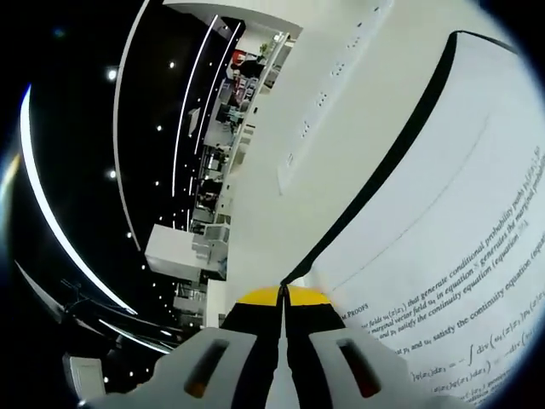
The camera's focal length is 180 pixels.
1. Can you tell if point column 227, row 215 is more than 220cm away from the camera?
yes
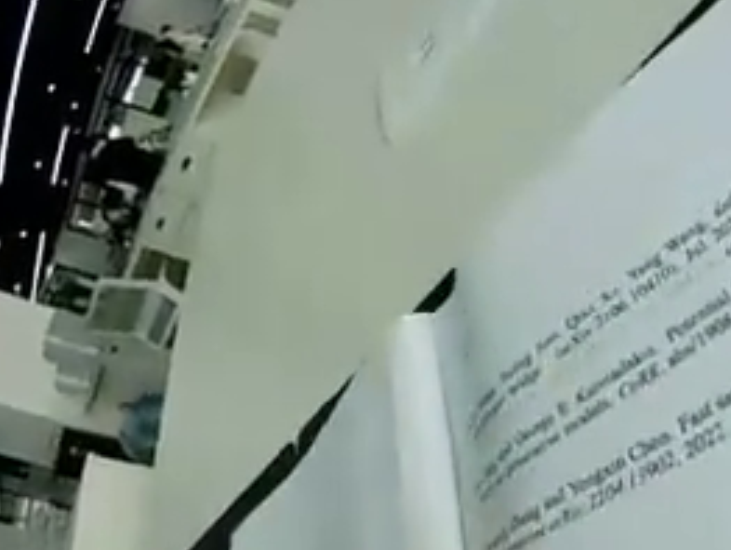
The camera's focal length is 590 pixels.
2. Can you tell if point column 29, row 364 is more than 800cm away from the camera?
no
